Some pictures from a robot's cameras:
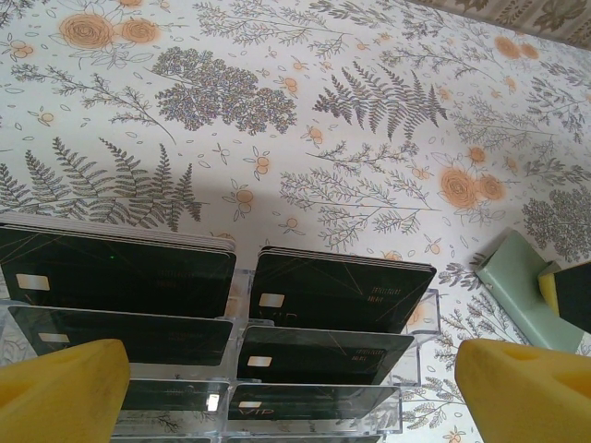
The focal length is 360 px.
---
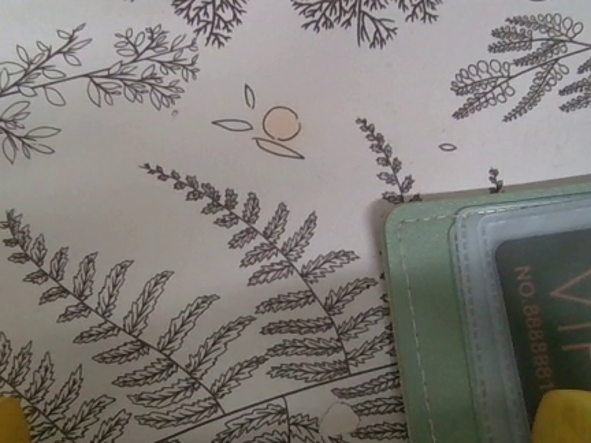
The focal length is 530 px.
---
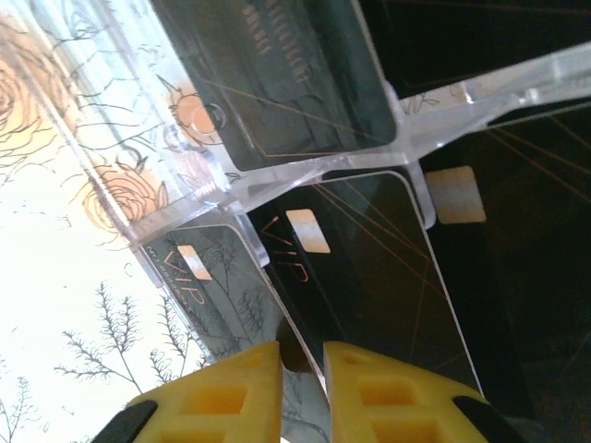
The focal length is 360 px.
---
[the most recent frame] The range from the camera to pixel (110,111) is 0.104 m.
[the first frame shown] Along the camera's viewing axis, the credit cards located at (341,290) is 0.172 m out.
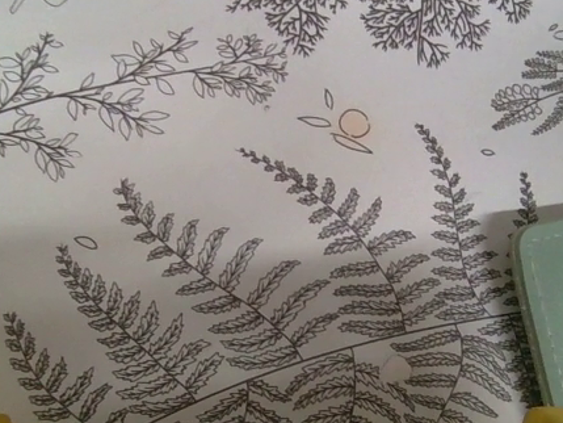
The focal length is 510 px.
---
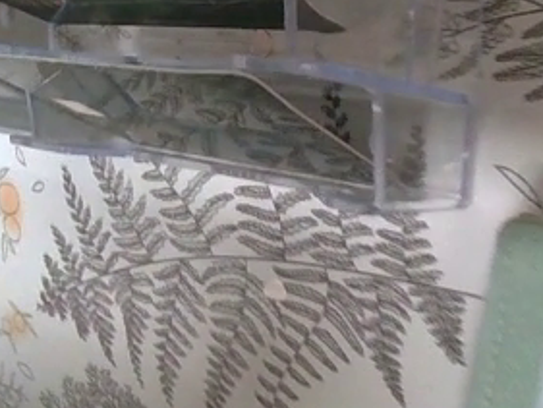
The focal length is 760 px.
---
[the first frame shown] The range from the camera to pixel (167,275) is 0.149 m.
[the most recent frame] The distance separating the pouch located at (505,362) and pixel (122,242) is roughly 0.118 m.
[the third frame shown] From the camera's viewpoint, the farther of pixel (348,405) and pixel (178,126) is pixel (178,126).
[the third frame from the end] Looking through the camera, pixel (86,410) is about 0.118 m away.
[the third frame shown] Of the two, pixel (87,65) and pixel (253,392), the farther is pixel (87,65).
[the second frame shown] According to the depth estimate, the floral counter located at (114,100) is 0.106 m from the camera.
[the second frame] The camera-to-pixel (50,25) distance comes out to 0.107 m.
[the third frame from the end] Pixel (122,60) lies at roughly 0.103 m from the camera.
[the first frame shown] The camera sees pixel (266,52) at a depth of 0.352 m.
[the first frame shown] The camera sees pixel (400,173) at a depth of 0.341 m.
